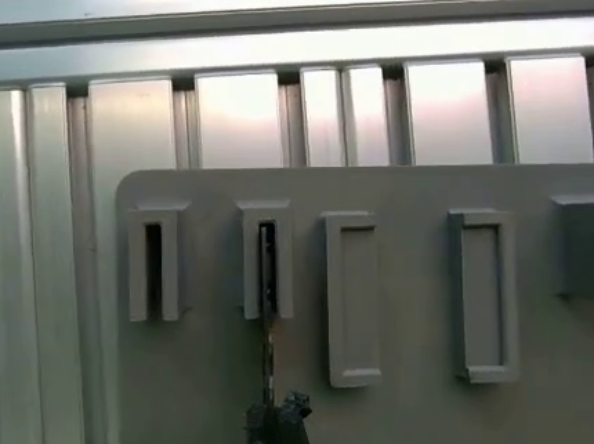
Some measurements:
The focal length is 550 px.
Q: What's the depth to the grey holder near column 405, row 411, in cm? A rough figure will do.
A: 20 cm
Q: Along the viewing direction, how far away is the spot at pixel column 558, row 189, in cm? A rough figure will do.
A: 21 cm
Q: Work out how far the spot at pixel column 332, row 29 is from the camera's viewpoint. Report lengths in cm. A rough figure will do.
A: 21 cm
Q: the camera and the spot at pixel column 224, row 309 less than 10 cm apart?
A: Nope
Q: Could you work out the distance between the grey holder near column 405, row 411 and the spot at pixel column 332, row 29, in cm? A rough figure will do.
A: 14 cm
